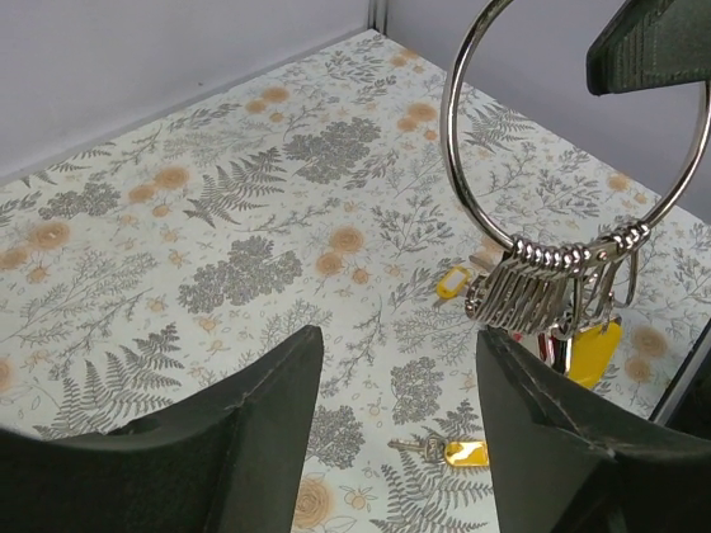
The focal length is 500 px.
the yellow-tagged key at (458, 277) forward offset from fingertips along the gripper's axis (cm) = 27.6
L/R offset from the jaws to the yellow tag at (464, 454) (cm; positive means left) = -5.2
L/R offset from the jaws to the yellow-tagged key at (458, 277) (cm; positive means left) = -6.0
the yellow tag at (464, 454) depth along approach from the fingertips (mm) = 77
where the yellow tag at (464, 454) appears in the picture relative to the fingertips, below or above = below
